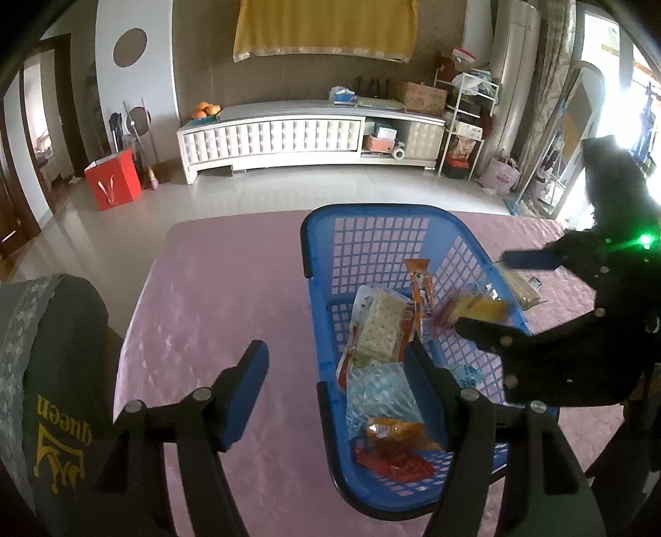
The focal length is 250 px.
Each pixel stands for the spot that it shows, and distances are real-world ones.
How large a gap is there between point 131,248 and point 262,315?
1.152 metres

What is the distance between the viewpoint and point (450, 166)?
4.889 ft

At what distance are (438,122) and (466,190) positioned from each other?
1.635ft

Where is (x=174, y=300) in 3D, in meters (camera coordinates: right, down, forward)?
(-0.216, 0.032, 0.295)

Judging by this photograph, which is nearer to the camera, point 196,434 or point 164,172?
point 196,434

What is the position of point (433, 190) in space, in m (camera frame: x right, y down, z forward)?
(0.612, -0.534, 1.414)

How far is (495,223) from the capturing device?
1.568 ft

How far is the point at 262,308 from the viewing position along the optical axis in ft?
0.985

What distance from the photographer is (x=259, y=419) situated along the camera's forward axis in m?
0.214

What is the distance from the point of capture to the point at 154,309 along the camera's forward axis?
0.924 ft

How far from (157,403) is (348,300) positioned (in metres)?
0.263

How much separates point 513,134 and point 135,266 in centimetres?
246.7

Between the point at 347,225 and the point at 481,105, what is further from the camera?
the point at 481,105

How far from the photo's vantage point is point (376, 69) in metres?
1.233

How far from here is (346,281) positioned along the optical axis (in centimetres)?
30.4

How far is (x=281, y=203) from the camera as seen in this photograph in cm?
120.4

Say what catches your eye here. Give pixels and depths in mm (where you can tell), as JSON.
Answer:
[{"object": "purple-and-yellow chip bag", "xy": [475, 310]}, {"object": "pink tablecloth", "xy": [227, 289], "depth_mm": 315}, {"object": "blue mesh basket", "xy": [372, 223]}]

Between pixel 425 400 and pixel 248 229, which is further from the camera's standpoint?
pixel 248 229
